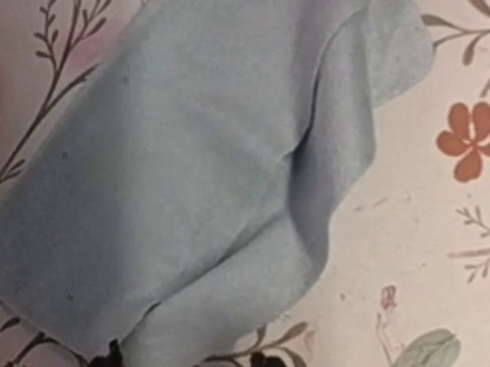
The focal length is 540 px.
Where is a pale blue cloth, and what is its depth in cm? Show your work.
Pixel: (163, 227)
Edges: (117, 53), (331, 209)
Apparent span = √((331 − 117)² + (209 − 53)²) = 265 px
Real span ≈ 6.4 cm
Distance = focal length × real span ÷ apparent span = 540 × 6.4 ÷ 265 = 13.0 cm
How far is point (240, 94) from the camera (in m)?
0.129
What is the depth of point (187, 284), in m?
0.119
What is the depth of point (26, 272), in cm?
12.7
